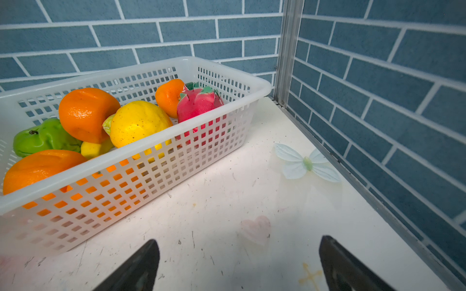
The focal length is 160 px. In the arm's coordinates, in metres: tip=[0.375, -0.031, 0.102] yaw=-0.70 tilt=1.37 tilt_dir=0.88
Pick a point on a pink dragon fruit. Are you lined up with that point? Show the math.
Pink dragon fruit: pixel (199, 103)
Spot straight below the gripper: below the image
Error right in the image ≈ -0.054 m
Error up in the image ≈ 0.184 m
Image right, in the arm's axes = (cos(yaw), sin(yaw)) = (cos(-0.70), sin(-0.70)) = (0.765, -0.644)
Image up, in the arm's axes = (-sin(yaw), cos(yaw)) = (0.644, 0.765)
Move = error right × image right + error up × image up = -0.054 × (0.765, -0.644) + 0.184 × (0.644, 0.765) = (0.077, 0.176) m
New position = tip + move = (0.375, -0.031) + (0.077, 0.176) = (0.452, 0.145) m
Length of the move = √(0.077² + 0.176²) = 0.192 m
Lined up (within 0.02 m)? 0.192 ≥ 0.02, so no
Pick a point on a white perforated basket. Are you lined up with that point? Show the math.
White perforated basket: pixel (126, 71)
Spot straight below the gripper: below the image
Error right in the image ≈ -0.211 m
Error up in the image ≈ 0.286 m
Image right, in the arm's axes = (cos(yaw), sin(yaw)) = (cos(-0.70), sin(-0.70)) = (0.765, -0.644)
Image up, in the arm's axes = (-sin(yaw), cos(yaw)) = (0.644, 0.765)
Move = error right × image right + error up × image up = -0.211 × (0.765, -0.644) + 0.286 × (0.644, 0.765) = (0.023, 0.355) m
New position = tip + move = (0.375, -0.031) + (0.023, 0.355) = (0.398, 0.324) m
Length of the move = √(0.023² + 0.355²) = 0.356 m
Lined up (within 0.02 m)? 0.356 ≥ 0.02, so no
